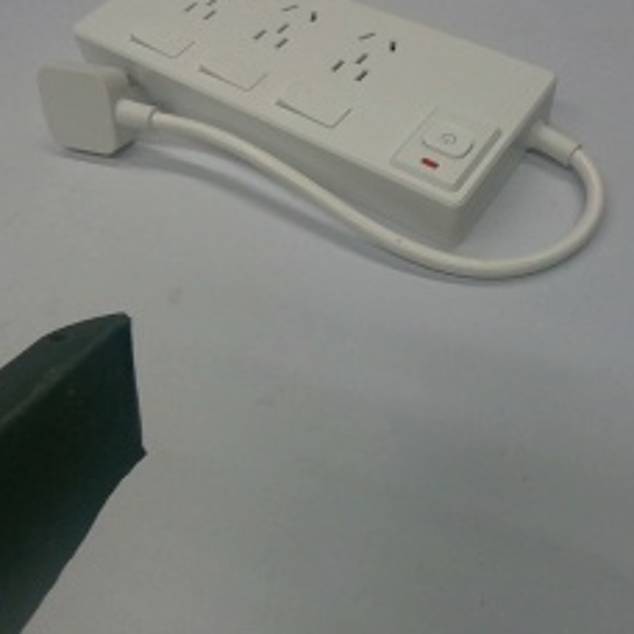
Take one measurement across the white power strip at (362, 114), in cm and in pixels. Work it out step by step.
Actual size: about 24.9 cm
Opposite edges: (75, 33), (600, 181)
Size in pixels = sqrt((600 - 75)^2 + (181 - 33)^2) = 545 px
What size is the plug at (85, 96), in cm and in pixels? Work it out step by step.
Actual size: about 3.6 cm
Opposite edges: (82, 66), (92, 151)
Size in pixels = sqrt((92 - 82)^2 + (151 - 66)^2) = 86 px
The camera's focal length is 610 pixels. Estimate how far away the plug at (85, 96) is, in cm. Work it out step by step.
Depth = focal length * actual size / size in pixels = 610 * 3.6 / 86 = 25.5 cm
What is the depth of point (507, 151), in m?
0.236
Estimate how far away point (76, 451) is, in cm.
7.5
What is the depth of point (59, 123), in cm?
26.6
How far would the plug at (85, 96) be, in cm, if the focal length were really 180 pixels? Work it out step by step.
Depth = focal length * actual size / size in pixels = 180 * 3.6 / 86 = 7.5 cm
